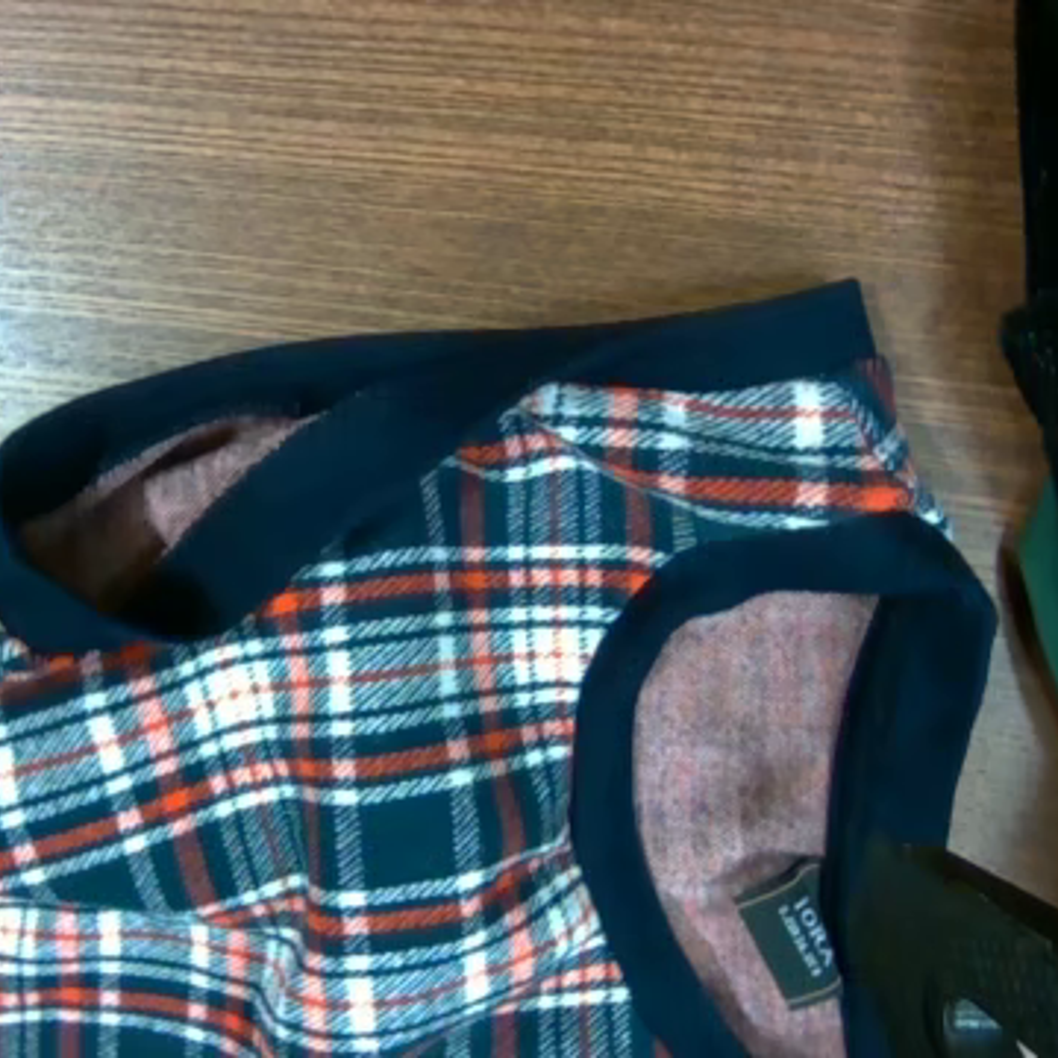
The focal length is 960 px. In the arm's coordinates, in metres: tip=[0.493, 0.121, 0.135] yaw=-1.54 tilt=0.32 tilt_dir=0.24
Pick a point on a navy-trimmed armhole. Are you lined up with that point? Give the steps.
Navy-trimmed armhole: pixel (880, 556)
Going straight down, the gripper lands at: (455, 614)
Error right in the picture ≈ 0.091 m
Error up in the picture ≈ 0.015 m
Picture right, in the arm's axes = (cos(yaw), sin(yaw)) = (cos(-1.54), sin(-1.54)) = (0.031, -1.000)
Picture up, in the arm's axes = (-sin(yaw), cos(yaw)) = (1.000, 0.031)
Move = error right × picture right + error up × picture up = 0.091 × (0.031, -1.000) + 0.015 × (1.000, 0.031) = (0.018, -0.091) m
Goal = tip + move = (0.493, 0.121) + (0.018, -0.091) = (0.511, 0.030) m
Distance to move = √(0.018² + (-0.091)²) = 0.093 m
Lined up (within 0.02 m)? 0.093 ≥ 0.02, so no
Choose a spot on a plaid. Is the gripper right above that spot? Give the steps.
Plaid: pixel (239, 818)
Going straight down, the gripper lands at: (455, 614)
Error right in the picture ≈ -0.051 m
Error up in the picture ≈ -0.049 m
Picture right, in the arm's axes = (cos(yaw), sin(yaw)) = (cos(-1.54), sin(-1.54)) = (0.031, -1.000)
Picture up, in the arm's axes = (-sin(yaw), cos(yaw)) = (1.000, 0.031)
Move = error right × picture right + error up × picture up = -0.051 × (0.031, -1.000) + (-0.049) × (1.000, 0.031) = (-0.051, 0.049) m
Goal = tip + move = (0.493, 0.121) + (-0.051, 0.049) = (0.442, 0.170) m
Distance to move = √((-0.051)² + 0.049²) = 0.071 m
Lined up (within 0.02 m)? 0.071 ≥ 0.02, so no
